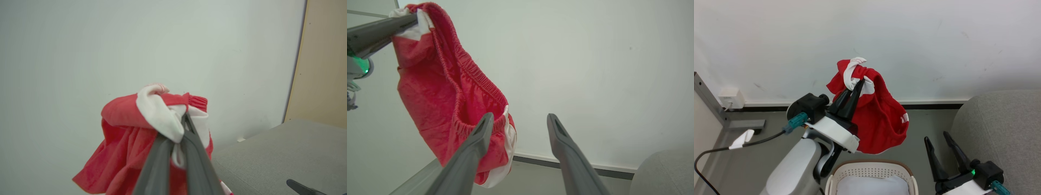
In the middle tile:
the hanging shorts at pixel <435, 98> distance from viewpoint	7.2 in
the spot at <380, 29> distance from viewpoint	5.4 in
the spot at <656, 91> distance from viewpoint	18.6 in
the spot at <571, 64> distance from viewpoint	22.4 in
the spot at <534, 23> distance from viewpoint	22.9 in
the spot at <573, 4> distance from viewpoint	20.1 in
